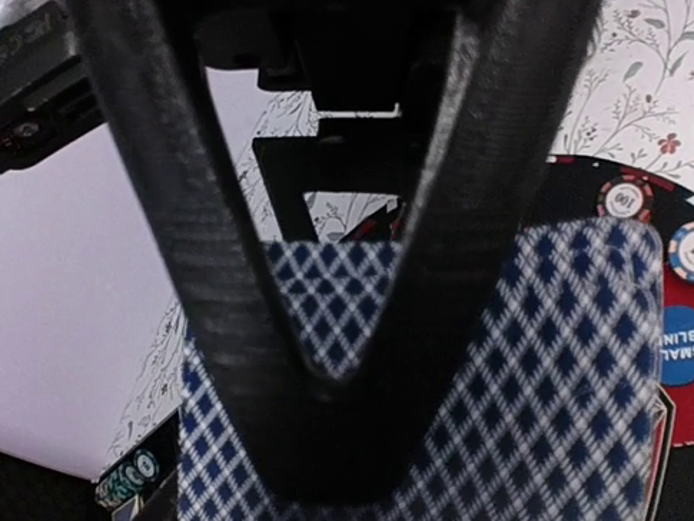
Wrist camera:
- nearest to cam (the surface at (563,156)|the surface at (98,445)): The surface at (563,156)
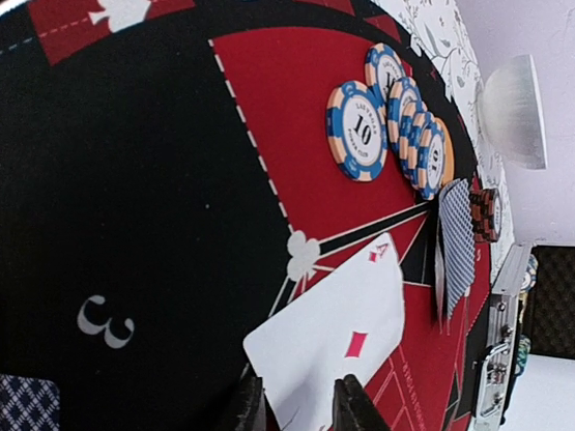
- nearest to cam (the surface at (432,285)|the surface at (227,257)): The surface at (227,257)
